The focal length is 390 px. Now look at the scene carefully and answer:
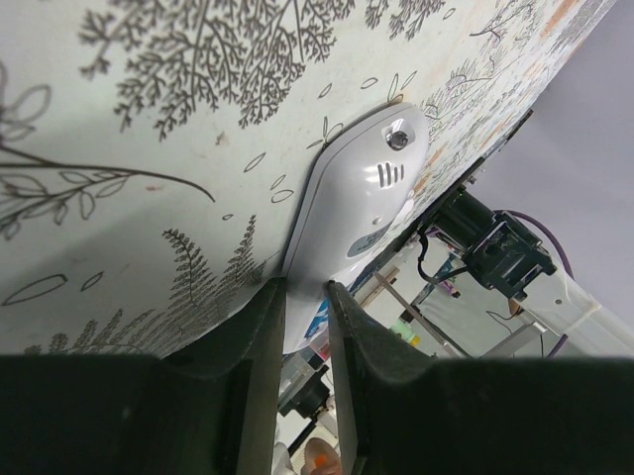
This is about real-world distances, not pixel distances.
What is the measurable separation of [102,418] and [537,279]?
0.508m

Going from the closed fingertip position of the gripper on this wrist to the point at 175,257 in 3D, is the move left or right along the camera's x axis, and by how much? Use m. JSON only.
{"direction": "left", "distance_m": 0.027}

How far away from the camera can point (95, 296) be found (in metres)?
0.069

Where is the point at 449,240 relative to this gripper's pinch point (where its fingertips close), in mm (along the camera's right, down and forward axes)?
(194, -18, 385)

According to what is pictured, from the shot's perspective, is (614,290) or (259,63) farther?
(614,290)

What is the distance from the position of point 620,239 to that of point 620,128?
0.662 feet

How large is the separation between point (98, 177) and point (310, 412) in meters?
1.155

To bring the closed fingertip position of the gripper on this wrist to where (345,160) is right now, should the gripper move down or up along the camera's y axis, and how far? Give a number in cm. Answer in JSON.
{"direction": "up", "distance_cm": 3.9}

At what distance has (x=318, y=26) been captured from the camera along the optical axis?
65 millimetres

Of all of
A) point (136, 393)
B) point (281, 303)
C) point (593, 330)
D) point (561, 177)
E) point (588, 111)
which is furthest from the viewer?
point (561, 177)

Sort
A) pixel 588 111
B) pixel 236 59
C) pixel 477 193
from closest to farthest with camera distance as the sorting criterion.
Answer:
pixel 236 59 < pixel 588 111 < pixel 477 193

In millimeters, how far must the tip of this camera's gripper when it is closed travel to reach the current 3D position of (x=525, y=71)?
265

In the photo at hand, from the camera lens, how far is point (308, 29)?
0.208 feet

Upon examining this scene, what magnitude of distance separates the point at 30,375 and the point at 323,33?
6.4 cm

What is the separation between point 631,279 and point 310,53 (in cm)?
85.7

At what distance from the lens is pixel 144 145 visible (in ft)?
0.176

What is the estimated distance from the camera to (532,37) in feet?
0.714

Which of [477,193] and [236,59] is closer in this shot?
[236,59]

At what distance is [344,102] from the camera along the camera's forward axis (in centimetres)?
9.2

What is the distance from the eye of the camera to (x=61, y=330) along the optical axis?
0.224 feet

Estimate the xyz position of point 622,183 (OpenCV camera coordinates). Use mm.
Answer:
(510, -94, 625)

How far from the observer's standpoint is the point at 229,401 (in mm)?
47

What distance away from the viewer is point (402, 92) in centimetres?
11.8

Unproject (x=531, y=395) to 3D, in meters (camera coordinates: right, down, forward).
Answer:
(0.018, 0.013, 0.032)

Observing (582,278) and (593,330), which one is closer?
(593,330)

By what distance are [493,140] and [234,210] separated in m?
0.516

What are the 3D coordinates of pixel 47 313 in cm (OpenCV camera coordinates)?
(-4.2, 1.2, 6.2)
